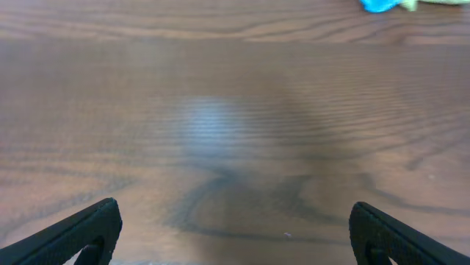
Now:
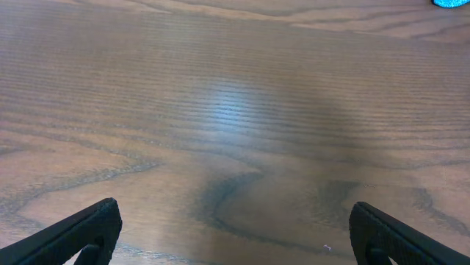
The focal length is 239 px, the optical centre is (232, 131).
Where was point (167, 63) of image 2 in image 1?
[131, 87]
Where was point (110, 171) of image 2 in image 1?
[86, 194]
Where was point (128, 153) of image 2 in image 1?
[102, 175]
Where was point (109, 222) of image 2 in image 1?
on the gripper
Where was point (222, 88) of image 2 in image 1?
[184, 105]
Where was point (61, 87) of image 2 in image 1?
[30, 120]
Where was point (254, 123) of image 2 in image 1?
[216, 133]
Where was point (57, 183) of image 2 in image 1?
[36, 212]
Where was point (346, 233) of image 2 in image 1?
[303, 220]
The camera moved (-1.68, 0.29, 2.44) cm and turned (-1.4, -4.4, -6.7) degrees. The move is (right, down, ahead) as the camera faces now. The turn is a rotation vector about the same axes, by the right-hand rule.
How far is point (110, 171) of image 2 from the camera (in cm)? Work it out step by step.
In image 1: (86, 194)
Lens distortion: small
Without the rotation = (86, 194) rotated by (1.4, 4.4, 6.7) degrees = (105, 170)
Disparity in x = 105 − 110 = -5 px, too small to triangulate
Depth by eye ≈ 18.3 cm
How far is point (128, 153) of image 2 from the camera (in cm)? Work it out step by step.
In image 1: (102, 175)
Lens distortion: small
Without the rotation = (102, 175) rotated by (1.4, 4.4, 6.7) degrees = (122, 154)
Disparity in x = 122 − 128 = -6 px, too small to triangulate
Depth by eye ≈ 19.1 cm
